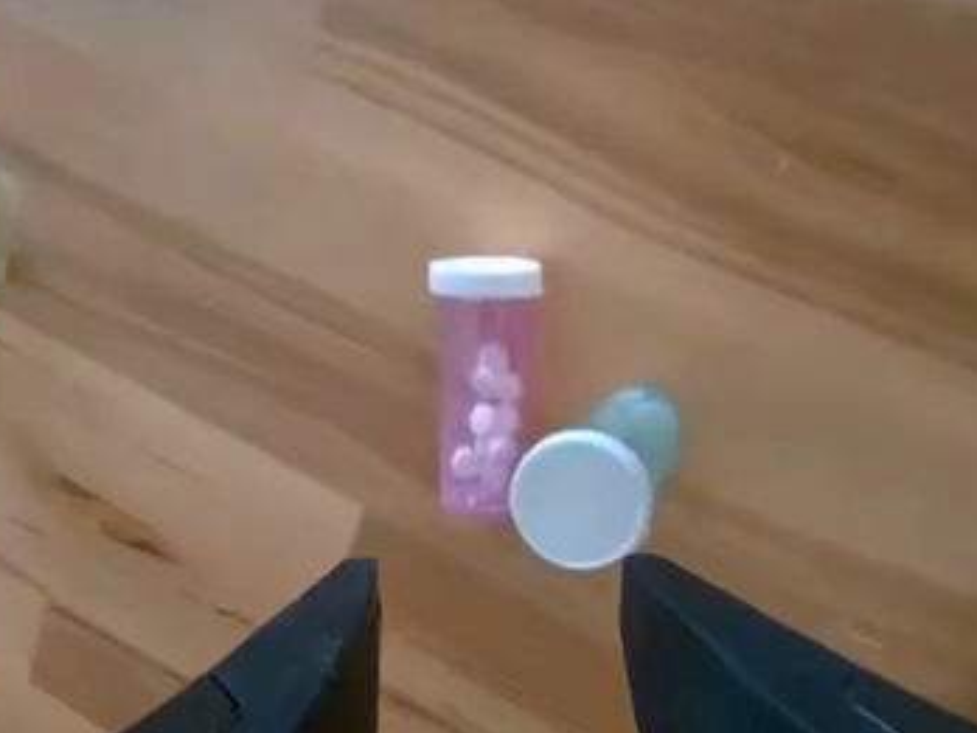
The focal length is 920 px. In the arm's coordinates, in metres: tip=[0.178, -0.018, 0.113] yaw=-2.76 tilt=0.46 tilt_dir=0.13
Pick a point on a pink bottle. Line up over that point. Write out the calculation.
Pink bottle: at (487, 386)
Where the gripper would land: (643, 461)
Error right in the picture ≈ -0.053 m
Error up in the picture ≈ -0.001 m
Picture right, in the arm's axes = (cos(yaw), sin(yaw)) = (cos(-2.76), sin(-2.76)) = (-0.928, -0.372)
Picture up, in the arm's axes = (-sin(yaw), cos(yaw)) = (0.372, -0.928)
Move = error right × picture right + error up × picture up = -0.053 × (-0.928, -0.372) + (-0.001) × (0.372, -0.928) = (0.049, 0.021) m
Goal = tip + move = (0.178, -0.018) + (0.049, 0.021) = (0.227, 0.003) m
Distance to move = √(0.049² + 0.021²) = 0.053 m
Lined up before the move (within 0.02 m)? 0.053 ≥ 0.02, so no
